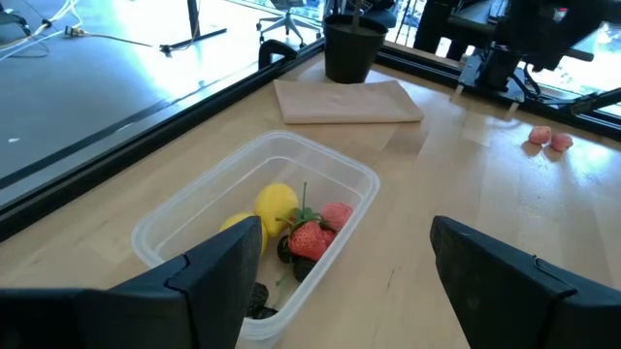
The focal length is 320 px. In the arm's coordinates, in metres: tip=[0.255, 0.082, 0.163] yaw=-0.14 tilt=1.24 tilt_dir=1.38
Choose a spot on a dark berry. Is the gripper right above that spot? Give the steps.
Dark berry: pixel (259, 296)
Where the gripper would land: below the image
Error right in the image ≈ -0.031 m
Error up in the image ≈ 0.060 m
Image right, in the arm's axes = (cos(yaw), sin(yaw)) = (cos(-0.14), sin(-0.14)) = (0.990, -0.140)
Image up, in the arm's axes = (-sin(yaw), cos(yaw)) = (0.140, 0.990)
Move = error right · image right + error up · image up = -0.031 · (0.990, -0.140) + 0.060 · (0.140, 0.990) = (-0.022, 0.064) m
Goal = tip + move = (0.255, 0.082) + (-0.022, 0.064) = (0.233, 0.146) m
Length of the move = √((-0.022)² + 0.064²) = 0.068 m
Lined up (within 0.02 m)? 0.068 ≥ 0.02, so no
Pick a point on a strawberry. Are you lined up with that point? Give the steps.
Strawberry: pixel (307, 241)
Where the gripper would land: below the image
Error right in the image ≈ 0.003 m
Error up in the image ≈ 0.099 m
Image right, in the arm's axes = (cos(yaw), sin(yaw)) = (cos(-0.14), sin(-0.14)) = (0.990, -0.140)
Image up, in the arm's axes = (-sin(yaw), cos(yaw)) = (0.140, 0.990)
Move = error right · image right + error up · image up = 0.003 · (0.990, -0.140) + 0.099 · (0.140, 0.990) = (0.017, 0.098) m
Goal = tip + move = (0.255, 0.082) + (0.017, 0.098) = (0.272, 0.180) m
Length of the move = √(0.017² + 0.098²) = 0.099 m
Lined up (within 0.02 m)? 0.099 ≥ 0.02, so no
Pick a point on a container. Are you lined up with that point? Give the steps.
Container: pixel (281, 158)
Where the gripper would land: below the image
Error right in the image ≈ -0.026 m
Error up in the image ≈ 0.180 m
Image right, in the arm's axes = (cos(yaw), sin(yaw)) = (cos(-0.14), sin(-0.14)) = (0.990, -0.140)
Image up, in the arm's axes = (-sin(yaw), cos(yaw)) = (0.140, 0.990)
Move = error right · image right + error up · image up = -0.026 · (0.990, -0.140) + 0.180 · (0.140, 0.990) = (-0.001, 0.182) m
Goal = tip + move = (0.255, 0.082) + (-0.001, 0.182) = (0.254, 0.264) m
Length of the move = √((-0.001)² + 0.182²) = 0.182 m
Lined up (within 0.02 m)? 0.182 ≥ 0.02, so no
